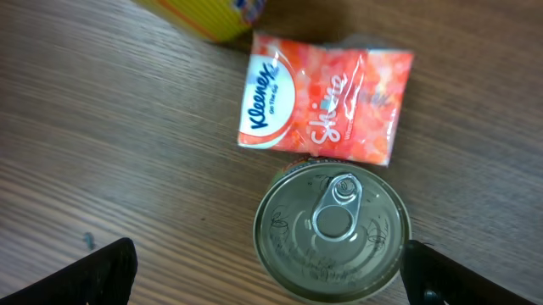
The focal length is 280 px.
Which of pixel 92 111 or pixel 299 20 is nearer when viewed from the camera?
pixel 299 20

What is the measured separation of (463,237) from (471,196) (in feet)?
0.082

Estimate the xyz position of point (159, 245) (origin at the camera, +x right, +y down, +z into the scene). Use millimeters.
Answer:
(-73, 63, 183)

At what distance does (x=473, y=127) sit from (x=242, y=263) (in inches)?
6.19

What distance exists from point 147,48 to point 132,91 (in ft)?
0.089

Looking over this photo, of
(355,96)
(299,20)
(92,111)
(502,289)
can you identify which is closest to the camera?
(502,289)

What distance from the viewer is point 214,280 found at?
7.22 inches

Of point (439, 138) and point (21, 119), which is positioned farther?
point (21, 119)

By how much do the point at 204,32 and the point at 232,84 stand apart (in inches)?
1.48

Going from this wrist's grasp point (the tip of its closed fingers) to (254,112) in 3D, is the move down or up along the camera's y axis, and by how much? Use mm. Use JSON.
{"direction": "up", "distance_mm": 53}

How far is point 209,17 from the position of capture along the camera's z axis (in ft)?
0.351

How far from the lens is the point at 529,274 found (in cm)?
15.9

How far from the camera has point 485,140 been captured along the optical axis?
0.148 meters

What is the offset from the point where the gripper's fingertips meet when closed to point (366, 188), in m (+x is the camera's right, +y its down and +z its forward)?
(0.045, -0.018, 0.030)

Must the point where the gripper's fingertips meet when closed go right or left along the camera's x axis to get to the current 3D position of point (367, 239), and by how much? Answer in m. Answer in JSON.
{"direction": "right", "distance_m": 0.046}

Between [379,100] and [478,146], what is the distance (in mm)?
76

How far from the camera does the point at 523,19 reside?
13.6cm

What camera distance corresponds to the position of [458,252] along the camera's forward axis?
0.161 metres

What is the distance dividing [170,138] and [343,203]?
0.355ft

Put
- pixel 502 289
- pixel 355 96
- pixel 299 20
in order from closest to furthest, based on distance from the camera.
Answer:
pixel 502 289, pixel 355 96, pixel 299 20

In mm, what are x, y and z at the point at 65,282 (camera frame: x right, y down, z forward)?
(-48, 31, 64)

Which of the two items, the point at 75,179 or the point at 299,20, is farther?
the point at 75,179

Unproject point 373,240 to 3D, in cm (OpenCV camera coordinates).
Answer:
(4.8, 4.1, 12.7)

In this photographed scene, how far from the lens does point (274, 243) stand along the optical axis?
132 mm

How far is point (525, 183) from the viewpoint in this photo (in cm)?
15.0

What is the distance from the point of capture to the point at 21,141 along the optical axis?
180 millimetres

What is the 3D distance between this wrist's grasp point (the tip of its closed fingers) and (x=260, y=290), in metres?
0.103
